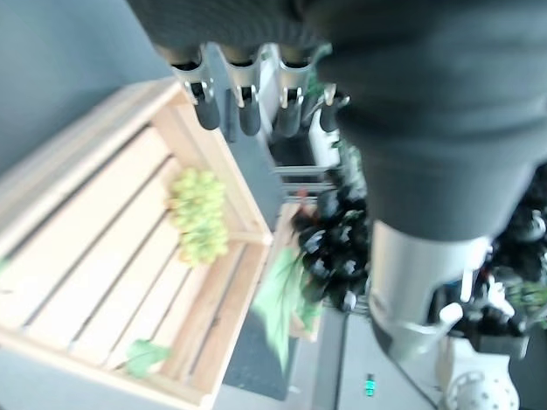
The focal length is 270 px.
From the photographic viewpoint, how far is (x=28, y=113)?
0.349 m

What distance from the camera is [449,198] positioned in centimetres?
6.0

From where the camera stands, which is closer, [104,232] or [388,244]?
[388,244]

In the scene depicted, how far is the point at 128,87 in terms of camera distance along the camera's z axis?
44.8 centimetres

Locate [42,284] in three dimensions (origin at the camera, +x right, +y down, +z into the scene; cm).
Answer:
(-26.8, 9.3, 32.0)

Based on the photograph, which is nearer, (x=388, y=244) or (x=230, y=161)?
(x=388, y=244)

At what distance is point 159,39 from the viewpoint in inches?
3.30

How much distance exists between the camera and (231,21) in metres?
0.069

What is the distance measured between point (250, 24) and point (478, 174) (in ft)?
0.203

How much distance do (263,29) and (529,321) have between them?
1.058 ft

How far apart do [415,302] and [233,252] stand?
1.664 feet

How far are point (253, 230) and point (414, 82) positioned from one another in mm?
532

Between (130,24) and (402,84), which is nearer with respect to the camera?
(402,84)

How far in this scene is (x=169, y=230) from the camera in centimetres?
46.5

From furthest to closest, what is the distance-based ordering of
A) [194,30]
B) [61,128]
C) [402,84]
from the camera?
[61,128] > [194,30] > [402,84]

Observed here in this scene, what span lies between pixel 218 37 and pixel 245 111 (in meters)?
0.089

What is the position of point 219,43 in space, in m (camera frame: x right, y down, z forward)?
(-0.015, -0.046, 0.082)

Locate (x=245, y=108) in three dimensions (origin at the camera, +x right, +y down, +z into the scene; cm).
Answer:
(-1.6, -5.6, 16.4)

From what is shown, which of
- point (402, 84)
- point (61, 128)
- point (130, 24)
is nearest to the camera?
point (402, 84)

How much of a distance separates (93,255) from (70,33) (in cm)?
30.7

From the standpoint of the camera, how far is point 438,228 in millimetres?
67

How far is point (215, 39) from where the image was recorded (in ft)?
0.259

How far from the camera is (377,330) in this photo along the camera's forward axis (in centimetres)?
11.3
